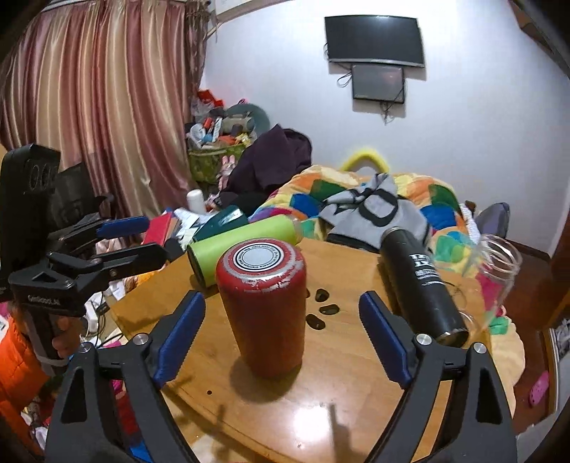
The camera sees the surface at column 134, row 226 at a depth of 19.4 cm.
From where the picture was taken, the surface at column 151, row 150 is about 151.1 cm away.
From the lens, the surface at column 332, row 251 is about 37.4 cm away.
